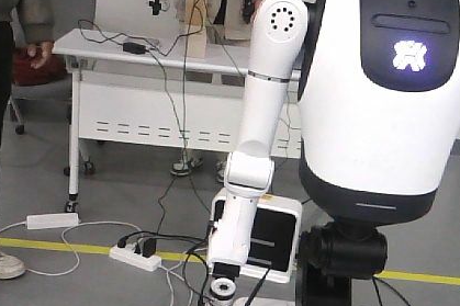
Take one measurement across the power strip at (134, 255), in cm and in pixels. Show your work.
Physical size: about 21.7 cm
Edges: (112, 247), (160, 264)
Size in pixels = sqrt((160 - 112)^2 + (264 - 247)^2) = 51 px
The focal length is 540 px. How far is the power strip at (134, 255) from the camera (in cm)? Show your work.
Depth = focal length * physical size / size in pixels = 540 * 21.7 / 51 = 229.8 cm
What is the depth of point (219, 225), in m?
1.144
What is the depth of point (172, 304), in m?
1.988
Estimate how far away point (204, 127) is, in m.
2.524
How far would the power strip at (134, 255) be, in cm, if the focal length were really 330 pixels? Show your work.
Depth = focal length * physical size / size in pixels = 330 * 21.7 / 51 = 140.4 cm
